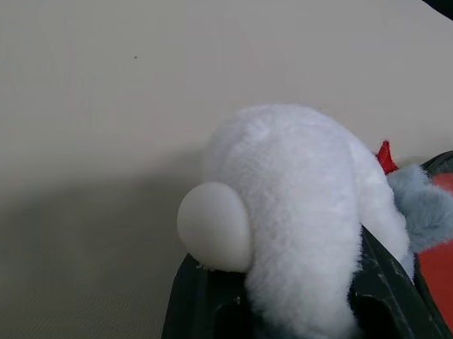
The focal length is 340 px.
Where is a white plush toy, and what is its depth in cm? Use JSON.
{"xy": [292, 187], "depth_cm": 6.1}
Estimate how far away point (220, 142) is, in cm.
7.5
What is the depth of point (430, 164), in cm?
17.0
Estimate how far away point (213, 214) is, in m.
0.061
